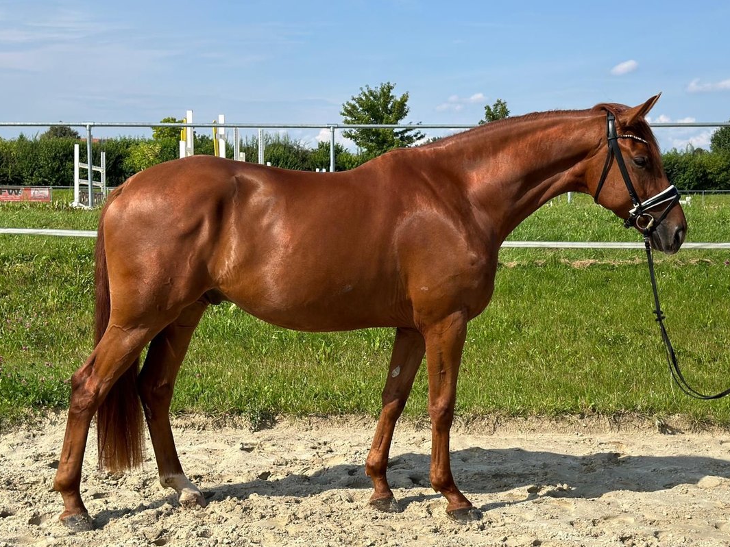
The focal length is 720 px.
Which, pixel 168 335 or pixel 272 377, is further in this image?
pixel 272 377

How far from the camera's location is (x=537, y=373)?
6762 mm

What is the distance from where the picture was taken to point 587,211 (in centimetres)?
1229

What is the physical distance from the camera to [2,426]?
5.60 meters

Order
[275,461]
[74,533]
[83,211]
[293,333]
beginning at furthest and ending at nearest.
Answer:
[83,211], [293,333], [275,461], [74,533]

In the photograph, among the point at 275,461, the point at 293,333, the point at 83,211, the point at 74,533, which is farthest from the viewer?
the point at 83,211

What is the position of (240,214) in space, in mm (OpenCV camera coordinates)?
(-684, -325, 3944)

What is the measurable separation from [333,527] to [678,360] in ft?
15.2

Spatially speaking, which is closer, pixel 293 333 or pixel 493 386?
pixel 493 386

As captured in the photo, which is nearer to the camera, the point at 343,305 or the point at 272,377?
the point at 343,305

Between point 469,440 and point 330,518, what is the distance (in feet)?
6.46

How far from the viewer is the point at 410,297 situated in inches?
159

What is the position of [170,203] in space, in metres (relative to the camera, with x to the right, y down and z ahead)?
(-1.06, -0.38, 3.88)

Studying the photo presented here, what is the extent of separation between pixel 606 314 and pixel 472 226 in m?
4.76

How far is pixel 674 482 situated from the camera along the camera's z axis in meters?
4.78

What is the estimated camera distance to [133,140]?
24438 millimetres

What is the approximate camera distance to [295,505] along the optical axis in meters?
4.18

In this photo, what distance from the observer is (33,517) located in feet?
12.9

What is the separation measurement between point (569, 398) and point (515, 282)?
128 inches

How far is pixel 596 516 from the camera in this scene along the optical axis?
4132 mm

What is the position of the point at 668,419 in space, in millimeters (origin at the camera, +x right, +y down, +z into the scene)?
(2498, 1201, 5938)

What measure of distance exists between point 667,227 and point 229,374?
161 inches

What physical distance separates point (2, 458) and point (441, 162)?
364 cm
